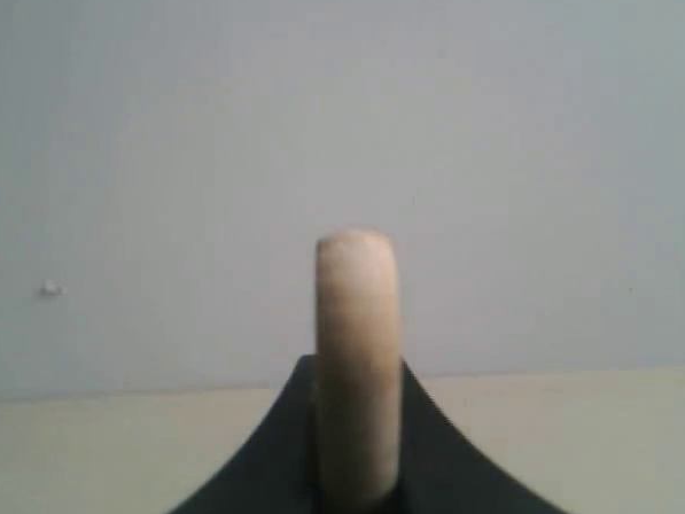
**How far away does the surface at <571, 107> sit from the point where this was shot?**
approximately 46.9 cm

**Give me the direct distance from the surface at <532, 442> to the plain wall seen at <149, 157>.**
approximately 40.8 cm

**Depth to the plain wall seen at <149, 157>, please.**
approximately 51.0 cm

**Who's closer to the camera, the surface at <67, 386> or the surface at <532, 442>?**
the surface at <532, 442>

